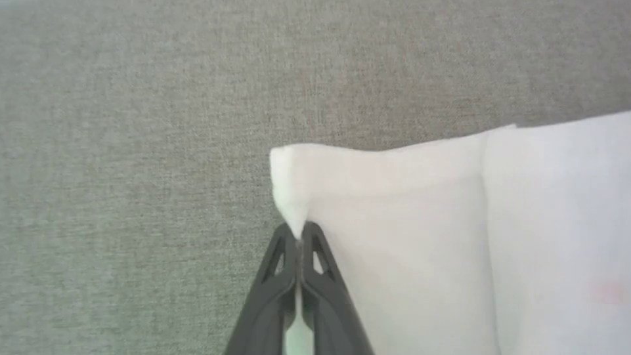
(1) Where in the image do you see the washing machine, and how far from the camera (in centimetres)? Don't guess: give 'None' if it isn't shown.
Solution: None
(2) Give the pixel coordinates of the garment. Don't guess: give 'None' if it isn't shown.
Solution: x=418, y=233
